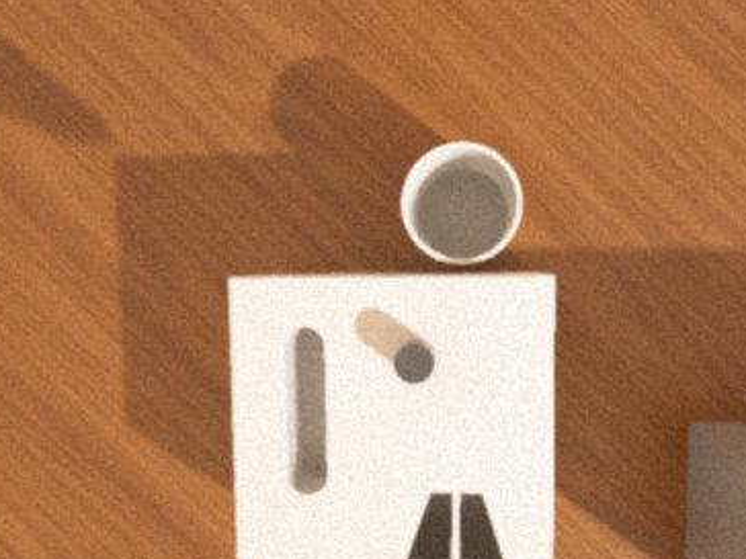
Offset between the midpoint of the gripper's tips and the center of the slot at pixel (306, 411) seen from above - 0.04 m
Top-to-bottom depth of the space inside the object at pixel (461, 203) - 0.04 m
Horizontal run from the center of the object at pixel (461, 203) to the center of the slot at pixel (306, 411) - 0.06 m
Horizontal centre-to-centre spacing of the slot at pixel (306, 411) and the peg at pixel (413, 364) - 0.03 m
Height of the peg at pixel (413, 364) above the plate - 0.01 m
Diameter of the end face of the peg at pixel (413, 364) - 0.01 m
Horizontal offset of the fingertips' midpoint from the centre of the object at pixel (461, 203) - 0.06 m
